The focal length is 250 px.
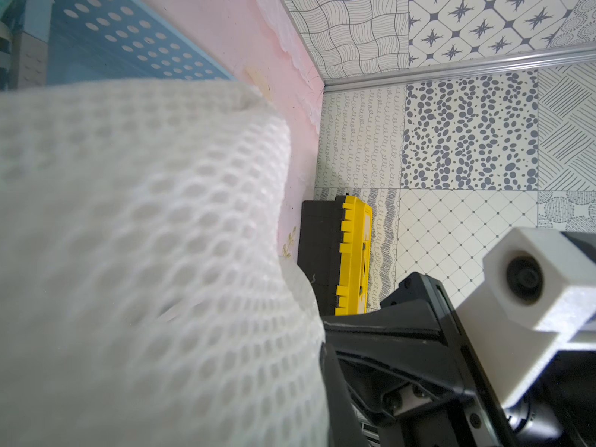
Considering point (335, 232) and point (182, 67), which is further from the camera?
point (335, 232)

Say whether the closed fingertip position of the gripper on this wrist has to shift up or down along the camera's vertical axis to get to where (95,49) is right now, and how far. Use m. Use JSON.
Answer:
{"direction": "up", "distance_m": 0.204}

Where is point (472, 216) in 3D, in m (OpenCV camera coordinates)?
(0.485, -0.019, 0.670)

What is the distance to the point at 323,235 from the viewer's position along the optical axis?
677 mm

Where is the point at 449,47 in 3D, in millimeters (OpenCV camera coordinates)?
(412, -448, 649)

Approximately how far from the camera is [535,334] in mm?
107

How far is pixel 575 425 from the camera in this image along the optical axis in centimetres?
13.5

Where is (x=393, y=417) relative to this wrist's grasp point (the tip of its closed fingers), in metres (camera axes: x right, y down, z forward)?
(0.049, 0.055, 0.047)

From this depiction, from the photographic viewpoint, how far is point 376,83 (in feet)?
2.635

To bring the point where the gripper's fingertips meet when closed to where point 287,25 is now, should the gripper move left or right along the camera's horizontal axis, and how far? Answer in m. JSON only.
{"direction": "left", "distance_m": 0.028}

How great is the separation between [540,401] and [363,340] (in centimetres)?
12.7

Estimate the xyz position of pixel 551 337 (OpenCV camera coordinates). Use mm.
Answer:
(105, 44, 99)

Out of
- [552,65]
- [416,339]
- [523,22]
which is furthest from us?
[552,65]

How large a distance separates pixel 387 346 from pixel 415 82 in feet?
2.827

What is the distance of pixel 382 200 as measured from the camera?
0.782 meters

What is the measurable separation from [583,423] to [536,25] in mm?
798

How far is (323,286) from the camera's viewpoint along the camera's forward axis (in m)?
0.666

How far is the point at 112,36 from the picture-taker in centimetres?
23.8

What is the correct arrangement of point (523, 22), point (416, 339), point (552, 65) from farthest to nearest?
point (552, 65) → point (523, 22) → point (416, 339)

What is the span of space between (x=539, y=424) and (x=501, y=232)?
0.636 metres

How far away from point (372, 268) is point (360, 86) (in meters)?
0.568

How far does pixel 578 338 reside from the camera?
0.097 meters

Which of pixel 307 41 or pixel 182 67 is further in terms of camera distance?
pixel 307 41

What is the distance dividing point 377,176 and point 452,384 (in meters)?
0.730

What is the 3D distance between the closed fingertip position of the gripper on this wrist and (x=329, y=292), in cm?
57.7

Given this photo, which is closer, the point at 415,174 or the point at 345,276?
the point at 345,276

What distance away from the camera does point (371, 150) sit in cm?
81.1
